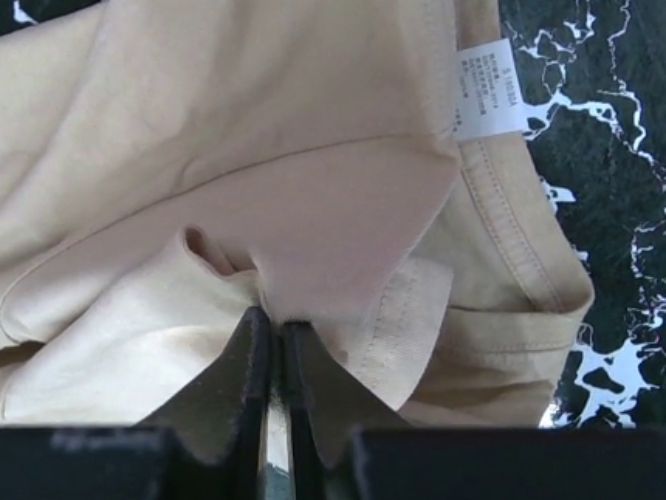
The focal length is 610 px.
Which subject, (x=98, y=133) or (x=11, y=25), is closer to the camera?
(x=98, y=133)

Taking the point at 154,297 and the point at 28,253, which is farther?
the point at 28,253

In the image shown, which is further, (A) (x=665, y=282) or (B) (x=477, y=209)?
(A) (x=665, y=282)

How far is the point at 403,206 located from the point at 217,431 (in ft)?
0.37

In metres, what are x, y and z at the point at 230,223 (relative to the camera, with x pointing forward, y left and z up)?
(0.180, 0.031, 0.008)

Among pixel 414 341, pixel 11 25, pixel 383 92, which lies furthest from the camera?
pixel 11 25

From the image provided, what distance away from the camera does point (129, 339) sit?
19.0 centimetres

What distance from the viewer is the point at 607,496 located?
0.108ft

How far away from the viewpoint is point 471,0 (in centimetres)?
19.9

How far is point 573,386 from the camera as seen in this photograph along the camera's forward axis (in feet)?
0.89

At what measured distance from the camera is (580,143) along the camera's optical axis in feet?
0.74

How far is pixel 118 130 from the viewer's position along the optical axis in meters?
0.20

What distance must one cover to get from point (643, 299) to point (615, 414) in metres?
0.06

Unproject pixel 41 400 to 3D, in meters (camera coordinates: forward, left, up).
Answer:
(0.214, 0.107, -0.055)

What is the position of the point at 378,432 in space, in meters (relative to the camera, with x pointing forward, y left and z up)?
(0.035, -0.003, -0.010)

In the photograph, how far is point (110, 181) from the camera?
0.20 meters

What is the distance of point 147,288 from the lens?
17.7cm

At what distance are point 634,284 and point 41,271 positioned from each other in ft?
0.74

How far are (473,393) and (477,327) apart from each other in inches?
0.93

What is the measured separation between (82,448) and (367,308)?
0.12m

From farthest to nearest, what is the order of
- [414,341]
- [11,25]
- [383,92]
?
[11,25], [383,92], [414,341]

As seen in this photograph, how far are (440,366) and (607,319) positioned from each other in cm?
8.4

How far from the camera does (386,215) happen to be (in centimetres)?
17.4
